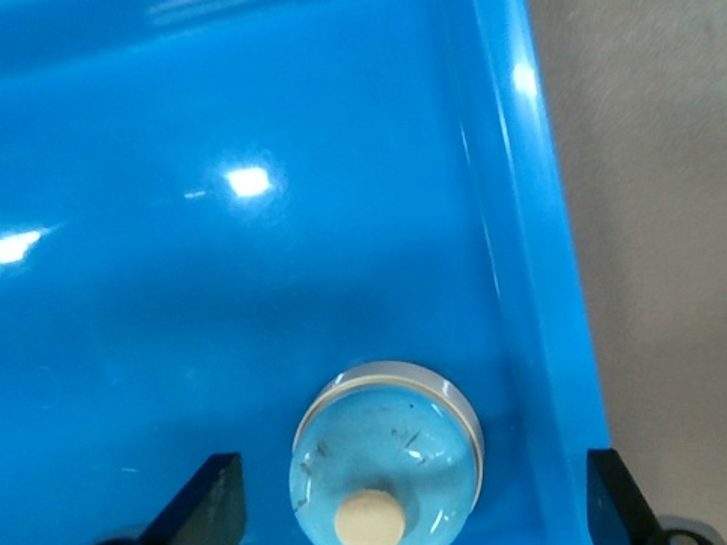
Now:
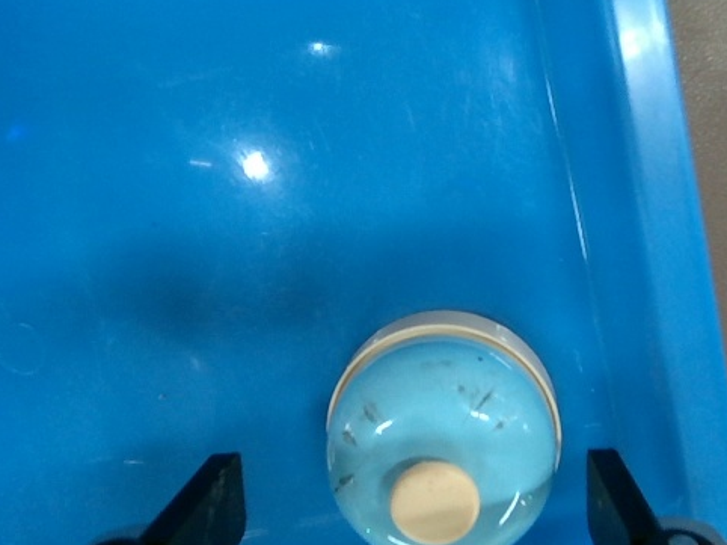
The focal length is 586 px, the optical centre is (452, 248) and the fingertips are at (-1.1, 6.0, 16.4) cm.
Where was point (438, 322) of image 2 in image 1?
[380, 372]
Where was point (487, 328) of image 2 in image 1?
[419, 376]
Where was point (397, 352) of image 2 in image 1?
[346, 399]
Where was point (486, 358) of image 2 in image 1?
[416, 405]
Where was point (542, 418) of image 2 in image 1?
[462, 453]
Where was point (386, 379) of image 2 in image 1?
[336, 422]
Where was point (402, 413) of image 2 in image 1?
[346, 450]
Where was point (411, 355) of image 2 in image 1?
[356, 402]
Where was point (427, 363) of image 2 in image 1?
[368, 409]
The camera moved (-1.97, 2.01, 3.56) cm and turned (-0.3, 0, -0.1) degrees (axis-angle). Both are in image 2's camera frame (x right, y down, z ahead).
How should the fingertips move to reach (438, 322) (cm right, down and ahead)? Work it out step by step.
In image 1: (380, 372)
Lens distortion: small
Corrected for the turn = (380, 372) rotated by (0.3, 0, 0.1) degrees = (380, 369)
Parallax in x = 380 - 438 = -58 px
Pixels from centre = 380 - 452 = -72 px
Depth = (focal length × move right - pixels from centre × move ahead) / parallax = (586 × (-1.97) - (-72) × 3.56) / (-58) = (-1154.42 - (-256.32)) / (-58) = -898.1 / (-58) = 15.5 cm
Right of the camera = (x - centre x) × depth / focal length = (438 - 452) × 15.5 / 586 = -0.4 cm
Down from the camera = (y - centre y) × depth / focal length = (322 - 248) × 15.5 / 586 = 2.0 cm
From the fingertips = (right, down, depth) - fingertips = (-0.4, 2.0, 15.5) - (-1.1, 6.0, 16.4) = (0.7, -4.0, -0.9) cm
Is that point where the fingertips would close? no
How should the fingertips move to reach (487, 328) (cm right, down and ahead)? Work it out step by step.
In image 1: (419, 376)
Lens distortion: small
Corrected for the turn = (419, 376) rotated by (0.3, 0, 0.1) degrees = (419, 373)
Parallax in x = 419 - 487 = -68 px
Pixels from centre = 419 - 452 = -33 px
Depth = (focal length × move right - pixels from centre × move ahead) / parallax = (586 × (-1.97) - (-33) × 3.56) / (-68) = (-1154.42 - (-117.48)) / (-68) = -1036.94 / (-68) = 15.2 cm
Right of the camera = (x - centre x) × depth / focal length = (487 - 452) × 15.2 / 586 = 0.9 cm
Down from the camera = (y - centre y) × depth / focal length = (328 - 248) × 15.2 / 586 = 2.1 cm
From the fingertips = (right, down, depth) - fingertips = (0.9, 2.1, 15.2) - (-1.1, 6.0, 16.4) = (2.0, -3.9, -1.2) cm
Is that point where the fingertips would close? no
